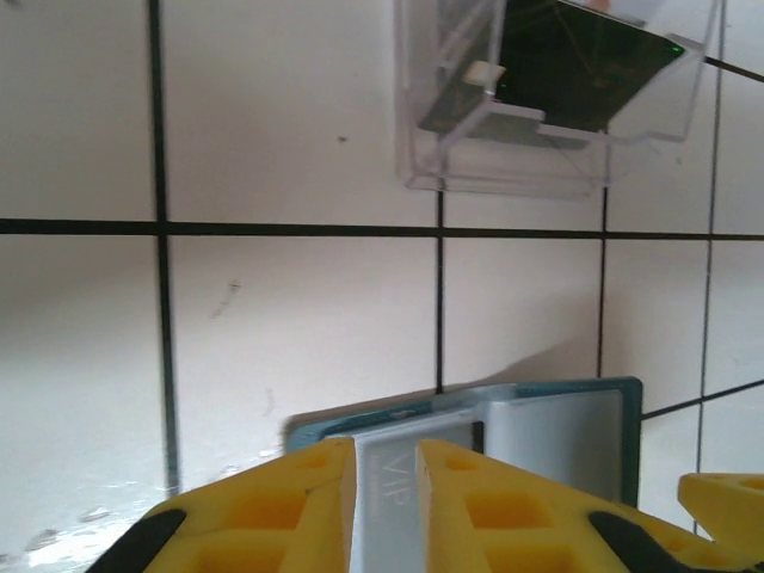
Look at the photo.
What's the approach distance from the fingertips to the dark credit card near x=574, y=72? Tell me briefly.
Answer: About 11.3 centimeters along the axis.
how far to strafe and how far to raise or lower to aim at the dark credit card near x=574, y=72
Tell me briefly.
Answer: Move 6.6 centimeters to the right and 6.7 centimeters up.
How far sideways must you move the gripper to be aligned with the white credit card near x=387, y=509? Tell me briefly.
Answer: That's 0.1 centimeters to the right.
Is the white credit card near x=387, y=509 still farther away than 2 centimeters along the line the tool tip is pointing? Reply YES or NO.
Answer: YES
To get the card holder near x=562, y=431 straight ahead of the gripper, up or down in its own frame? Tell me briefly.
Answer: It's down.
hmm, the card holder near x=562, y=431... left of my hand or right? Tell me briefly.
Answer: The card holder near x=562, y=431? right.
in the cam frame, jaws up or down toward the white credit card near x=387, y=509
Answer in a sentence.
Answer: It has to go down to point at the white credit card near x=387, y=509.
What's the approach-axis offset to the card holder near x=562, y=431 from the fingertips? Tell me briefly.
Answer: About 8.4 centimeters along the axis.
